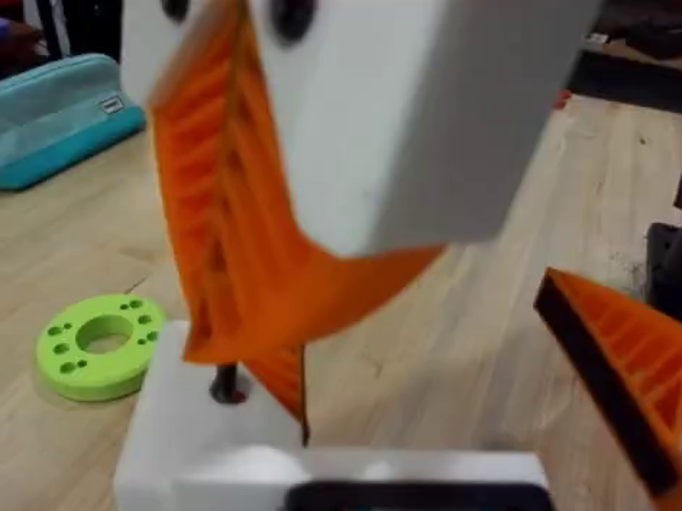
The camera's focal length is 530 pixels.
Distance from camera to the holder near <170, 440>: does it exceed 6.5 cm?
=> Yes.
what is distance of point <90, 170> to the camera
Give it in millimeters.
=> 577
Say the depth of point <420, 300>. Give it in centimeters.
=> 44.3
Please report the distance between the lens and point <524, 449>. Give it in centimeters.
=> 33.7
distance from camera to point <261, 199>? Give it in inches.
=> 4.0
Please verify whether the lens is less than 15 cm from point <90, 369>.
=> No.
